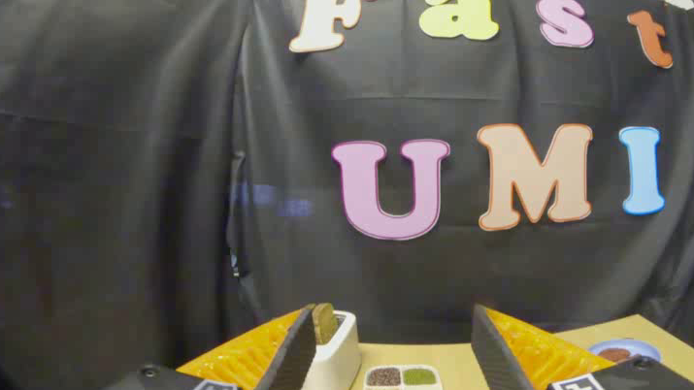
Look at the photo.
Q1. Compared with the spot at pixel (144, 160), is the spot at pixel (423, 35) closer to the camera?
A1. no

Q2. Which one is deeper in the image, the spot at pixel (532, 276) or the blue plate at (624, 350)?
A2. the spot at pixel (532, 276)

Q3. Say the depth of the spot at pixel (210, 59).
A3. about 30.6in

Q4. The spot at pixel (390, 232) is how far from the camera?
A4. about 32.3in

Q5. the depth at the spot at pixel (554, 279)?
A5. about 28.8in

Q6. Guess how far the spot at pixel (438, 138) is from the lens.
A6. about 31.0in

